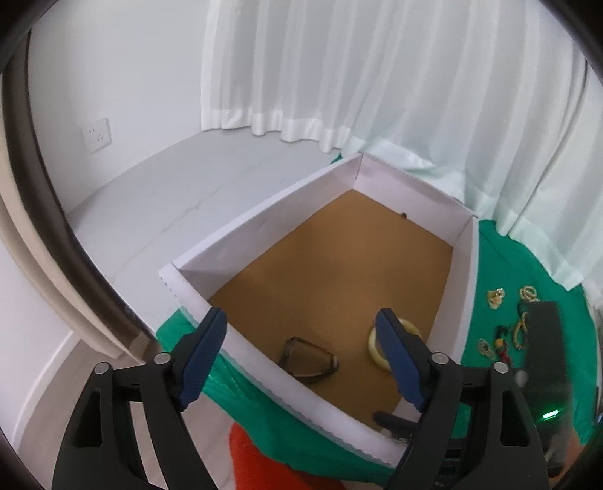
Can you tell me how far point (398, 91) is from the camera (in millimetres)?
492

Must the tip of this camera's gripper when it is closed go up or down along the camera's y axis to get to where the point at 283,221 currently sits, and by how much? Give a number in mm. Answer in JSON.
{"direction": "up", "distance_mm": 81}

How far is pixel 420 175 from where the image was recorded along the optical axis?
2.043 ft

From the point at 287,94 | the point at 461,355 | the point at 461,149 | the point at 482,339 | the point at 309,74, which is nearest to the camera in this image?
the point at 461,355

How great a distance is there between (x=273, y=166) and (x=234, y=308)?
1.421 ft

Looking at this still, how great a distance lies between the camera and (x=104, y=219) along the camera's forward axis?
0.41 meters

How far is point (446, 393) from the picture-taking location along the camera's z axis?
2.04 inches

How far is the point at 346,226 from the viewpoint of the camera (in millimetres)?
453

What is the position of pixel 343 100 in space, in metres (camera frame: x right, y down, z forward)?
(0.127, -0.436, 0.574)

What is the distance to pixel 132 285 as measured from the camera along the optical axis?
12.34 inches

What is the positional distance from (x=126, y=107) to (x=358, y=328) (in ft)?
2.64

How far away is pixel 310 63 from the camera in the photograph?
540mm

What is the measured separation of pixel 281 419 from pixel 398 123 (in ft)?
2.42

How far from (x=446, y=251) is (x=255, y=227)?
1.336 feet

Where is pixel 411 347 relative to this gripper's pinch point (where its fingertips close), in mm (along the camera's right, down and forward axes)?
(43, 3, -54)

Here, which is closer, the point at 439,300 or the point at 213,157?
the point at 439,300

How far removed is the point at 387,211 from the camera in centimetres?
51.0

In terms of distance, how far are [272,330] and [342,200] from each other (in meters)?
0.34

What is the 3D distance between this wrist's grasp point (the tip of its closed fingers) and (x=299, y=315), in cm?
19.3

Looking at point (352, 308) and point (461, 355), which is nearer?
point (461, 355)

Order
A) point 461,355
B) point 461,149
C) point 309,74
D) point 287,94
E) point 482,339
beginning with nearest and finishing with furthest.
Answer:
point 461,355
point 482,339
point 461,149
point 309,74
point 287,94

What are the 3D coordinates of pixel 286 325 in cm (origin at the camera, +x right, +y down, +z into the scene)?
(-1.7, 10.2, 30.2)

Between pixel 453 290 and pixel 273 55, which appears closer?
pixel 453 290

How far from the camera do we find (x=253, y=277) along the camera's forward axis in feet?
1.14

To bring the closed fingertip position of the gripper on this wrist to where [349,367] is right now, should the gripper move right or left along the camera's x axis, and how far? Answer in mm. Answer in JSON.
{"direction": "right", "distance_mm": 64}

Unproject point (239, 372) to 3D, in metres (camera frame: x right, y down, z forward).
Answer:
(-0.070, 0.144, 0.241)

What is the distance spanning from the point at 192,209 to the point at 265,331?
311 millimetres
